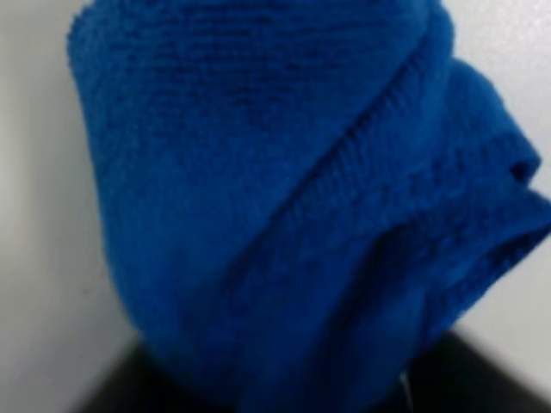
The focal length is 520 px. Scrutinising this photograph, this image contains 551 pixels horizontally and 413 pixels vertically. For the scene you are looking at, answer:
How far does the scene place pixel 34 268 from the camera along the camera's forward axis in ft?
0.437

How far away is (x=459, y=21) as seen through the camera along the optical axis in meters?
0.136

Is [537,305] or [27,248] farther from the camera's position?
[537,305]

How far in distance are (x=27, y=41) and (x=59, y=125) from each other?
0.063 ft

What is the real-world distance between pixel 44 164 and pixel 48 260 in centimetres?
2.5

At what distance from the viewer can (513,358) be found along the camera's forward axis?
6.66 inches

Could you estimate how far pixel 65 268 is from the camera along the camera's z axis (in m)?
0.135

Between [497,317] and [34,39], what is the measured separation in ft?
0.491

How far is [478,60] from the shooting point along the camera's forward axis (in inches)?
5.50

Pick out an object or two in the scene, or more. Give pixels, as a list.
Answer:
- cloth (275, 198)

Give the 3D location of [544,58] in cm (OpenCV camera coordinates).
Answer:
(7.2, -3.9, 14.2)

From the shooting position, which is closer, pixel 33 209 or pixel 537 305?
pixel 33 209

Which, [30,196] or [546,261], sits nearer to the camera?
[30,196]

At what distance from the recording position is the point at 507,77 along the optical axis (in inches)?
5.58

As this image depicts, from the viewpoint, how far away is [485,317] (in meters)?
0.163

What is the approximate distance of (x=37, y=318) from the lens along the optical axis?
137mm

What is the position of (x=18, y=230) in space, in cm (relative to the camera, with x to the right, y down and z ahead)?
(-6.3, 0.7, 13.1)
